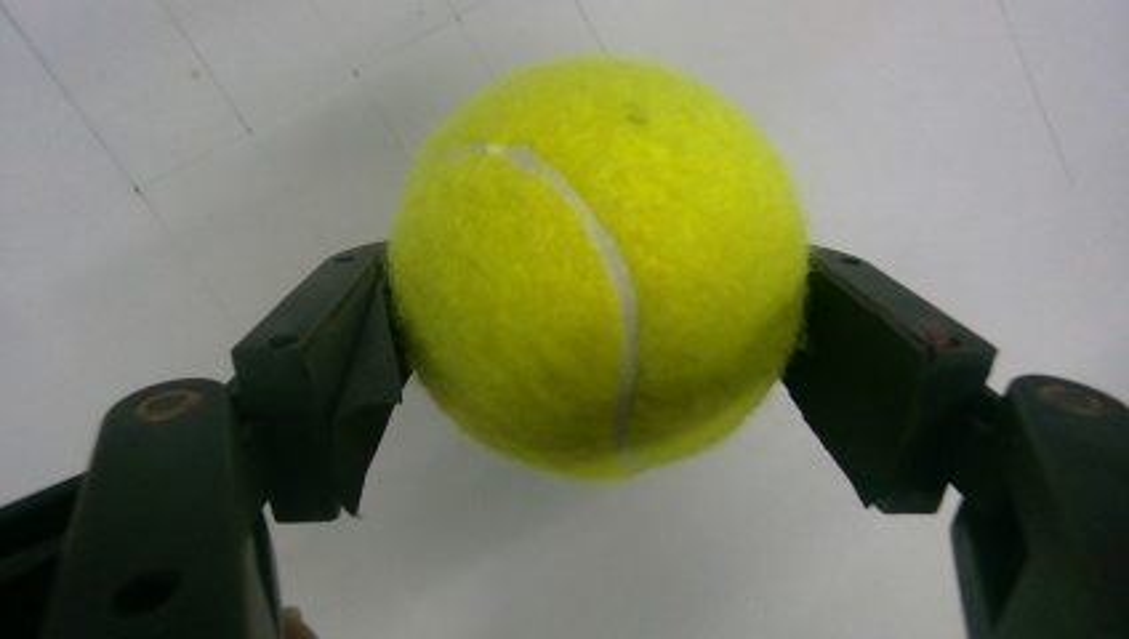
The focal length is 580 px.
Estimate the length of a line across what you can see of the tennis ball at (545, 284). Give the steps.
True span ~ 6.7 cm
Edge pixels: (404, 337), (792, 194)
Span in the image = sqrt((792 - 404)**2 + (337 - 194)**2) = 414 px
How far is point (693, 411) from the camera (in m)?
0.086
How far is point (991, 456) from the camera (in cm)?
7.0
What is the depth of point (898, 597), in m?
0.196
